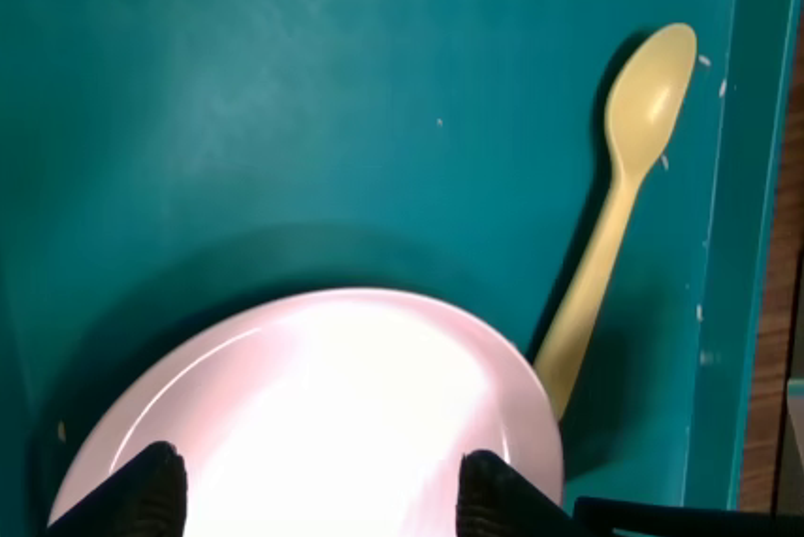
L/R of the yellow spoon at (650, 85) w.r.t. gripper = Right.
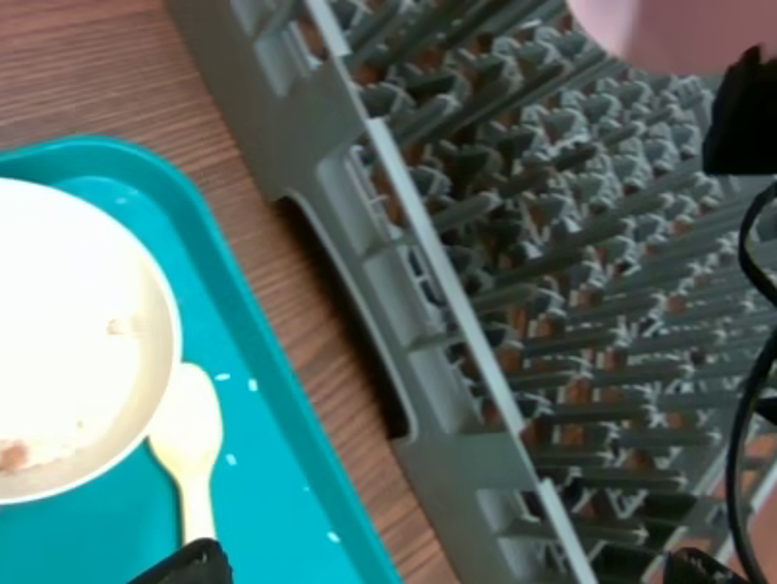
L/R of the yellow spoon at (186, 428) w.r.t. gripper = Left.
